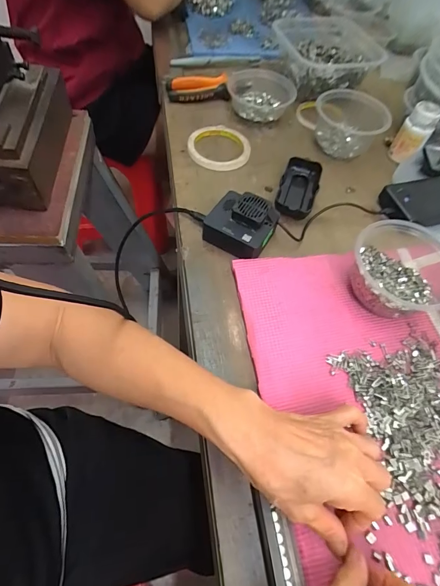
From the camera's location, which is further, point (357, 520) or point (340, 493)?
point (357, 520)

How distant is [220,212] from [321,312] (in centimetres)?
17.5

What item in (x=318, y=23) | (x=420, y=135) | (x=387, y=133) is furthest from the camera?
(x=318, y=23)

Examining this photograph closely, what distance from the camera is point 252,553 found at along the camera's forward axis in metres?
0.28

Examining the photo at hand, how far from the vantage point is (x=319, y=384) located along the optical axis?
0.35 metres

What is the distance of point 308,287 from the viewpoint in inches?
16.23

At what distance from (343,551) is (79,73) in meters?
0.92

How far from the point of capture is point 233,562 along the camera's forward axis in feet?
0.91

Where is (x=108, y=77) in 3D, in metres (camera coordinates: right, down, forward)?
(-0.227, -0.438, 0.694)

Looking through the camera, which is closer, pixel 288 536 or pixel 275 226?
pixel 288 536

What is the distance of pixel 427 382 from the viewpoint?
35.7 cm

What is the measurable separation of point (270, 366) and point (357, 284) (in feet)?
0.44

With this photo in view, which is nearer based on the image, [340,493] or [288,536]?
[340,493]

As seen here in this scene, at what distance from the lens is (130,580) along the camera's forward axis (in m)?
0.46

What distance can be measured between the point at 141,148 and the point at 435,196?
66.9 cm

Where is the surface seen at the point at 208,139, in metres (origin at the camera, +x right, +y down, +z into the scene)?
(-0.018, -0.248, 0.553)

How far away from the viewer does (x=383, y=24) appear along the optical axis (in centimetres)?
77.3

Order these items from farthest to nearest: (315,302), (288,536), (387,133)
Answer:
(387,133) → (315,302) → (288,536)

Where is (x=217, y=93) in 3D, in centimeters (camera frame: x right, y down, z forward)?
(-0.5, -34.7, 59.5)

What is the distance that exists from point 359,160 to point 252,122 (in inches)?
7.42

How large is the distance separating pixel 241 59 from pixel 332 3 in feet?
1.15

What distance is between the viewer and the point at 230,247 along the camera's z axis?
1.405 feet

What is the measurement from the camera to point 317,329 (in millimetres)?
385
